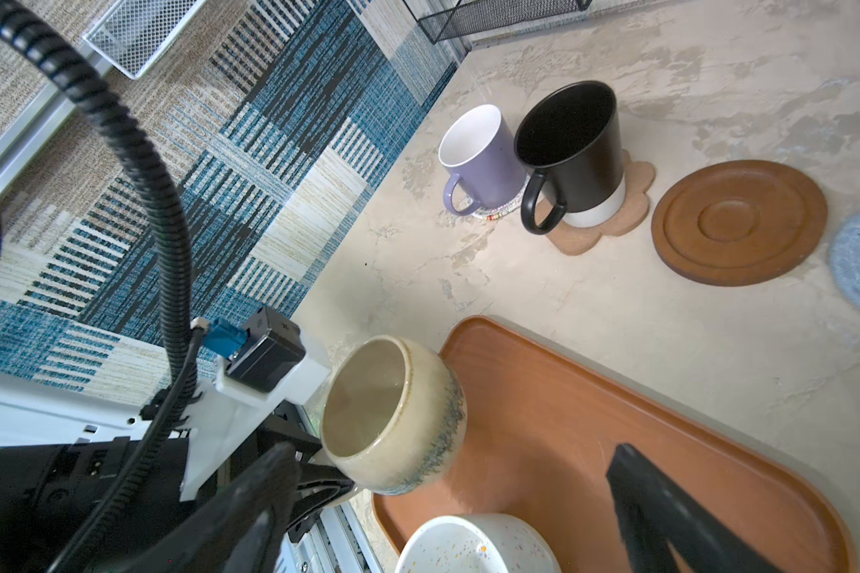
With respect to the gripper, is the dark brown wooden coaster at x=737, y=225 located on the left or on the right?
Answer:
From what I can see, right.
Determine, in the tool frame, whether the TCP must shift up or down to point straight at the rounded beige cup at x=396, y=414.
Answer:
The gripper should go down.
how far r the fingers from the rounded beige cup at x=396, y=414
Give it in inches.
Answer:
roughly 4.6in
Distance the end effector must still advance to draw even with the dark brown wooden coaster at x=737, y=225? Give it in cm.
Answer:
That'd be 19.0cm.
